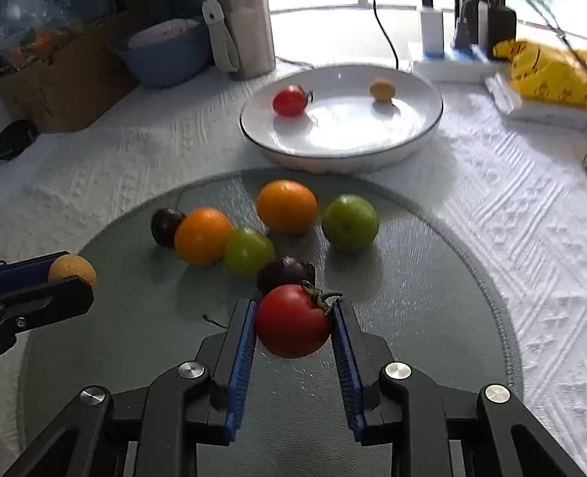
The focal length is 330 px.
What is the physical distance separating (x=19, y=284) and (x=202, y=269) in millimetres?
115

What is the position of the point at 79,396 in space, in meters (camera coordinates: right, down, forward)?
(-0.054, 0.041, 0.064)

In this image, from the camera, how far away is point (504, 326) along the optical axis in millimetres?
142

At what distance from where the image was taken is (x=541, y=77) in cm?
21.6

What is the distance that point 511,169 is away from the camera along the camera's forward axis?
0.710 feet

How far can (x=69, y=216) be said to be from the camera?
0.278 metres

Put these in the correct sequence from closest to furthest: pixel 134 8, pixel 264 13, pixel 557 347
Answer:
1. pixel 557 347
2. pixel 264 13
3. pixel 134 8

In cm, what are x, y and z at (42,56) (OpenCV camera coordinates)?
(-36.9, -26.0, 32.7)

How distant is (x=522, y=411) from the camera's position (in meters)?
0.058

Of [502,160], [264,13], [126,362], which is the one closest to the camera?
[126,362]

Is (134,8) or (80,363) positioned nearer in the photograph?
(80,363)

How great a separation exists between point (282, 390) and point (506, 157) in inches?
9.41

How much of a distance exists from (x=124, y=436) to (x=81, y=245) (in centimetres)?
23.6

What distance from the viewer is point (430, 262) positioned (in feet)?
0.590

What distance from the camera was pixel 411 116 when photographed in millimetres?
270

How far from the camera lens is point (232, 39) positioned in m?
0.364

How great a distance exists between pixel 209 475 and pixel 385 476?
7.9cm

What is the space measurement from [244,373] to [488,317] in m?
0.130

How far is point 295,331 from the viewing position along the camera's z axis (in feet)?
0.366

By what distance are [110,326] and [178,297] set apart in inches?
2.06

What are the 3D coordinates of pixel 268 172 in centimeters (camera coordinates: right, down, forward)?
(-2.0, -5.3, 26.4)

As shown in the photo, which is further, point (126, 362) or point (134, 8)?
point (134, 8)

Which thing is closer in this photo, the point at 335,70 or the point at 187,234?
the point at 187,234
